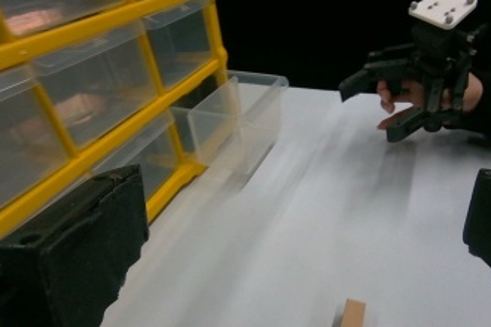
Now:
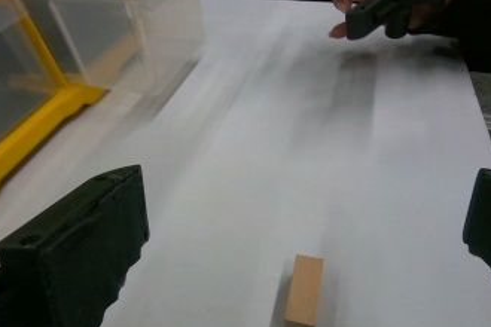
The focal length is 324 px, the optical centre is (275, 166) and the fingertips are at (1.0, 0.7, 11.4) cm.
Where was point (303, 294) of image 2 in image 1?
out of view
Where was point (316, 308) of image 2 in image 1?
out of view
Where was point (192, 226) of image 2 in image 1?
[270, 274]
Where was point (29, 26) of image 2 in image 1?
[172, 127]
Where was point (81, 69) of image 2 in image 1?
[196, 151]
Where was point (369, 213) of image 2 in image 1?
[404, 271]
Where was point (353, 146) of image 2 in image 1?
[393, 217]
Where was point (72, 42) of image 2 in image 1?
[195, 136]
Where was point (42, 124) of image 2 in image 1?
[169, 189]
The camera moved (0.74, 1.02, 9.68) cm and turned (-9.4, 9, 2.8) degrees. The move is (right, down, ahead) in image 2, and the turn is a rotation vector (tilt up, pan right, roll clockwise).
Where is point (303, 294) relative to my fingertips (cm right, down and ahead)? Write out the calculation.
In image 1: out of view, so can't triangulate
Depth ≈ 16.1 cm
Right of the camera = (x - centre x) * depth / focal length = (303 - 275) * 16.1 / 324 = 1.4 cm
Down from the camera = (y - centre y) * depth / focal length = (294 - 166) * 16.1 / 324 = 6.4 cm
Offset = (right, down, depth) - fingertips = (1.4, 6.4, 16.1) - (1.0, 0.7, 11.4) = (0.4, 5.7, 4.7) cm
If I closed now, would that point be between the fingertips? no
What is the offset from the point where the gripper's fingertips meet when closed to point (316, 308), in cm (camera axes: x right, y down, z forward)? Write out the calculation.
In image 1: out of view, so can't triangulate
Depth ≈ 15.6 cm
Right of the camera = (x - centre x) * depth / focal length = (316 - 275) * 15.6 / 324 = 2.0 cm
Down from the camera = (y - centre y) * depth / focal length = (308 - 166) * 15.6 / 324 = 6.8 cm
Offset = (right, down, depth) - fingertips = (2.0, 6.8, 15.6) - (1.0, 0.7, 11.4) = (1.0, 6.1, 4.2) cm
If I closed now, would that point be between the fingertips? no
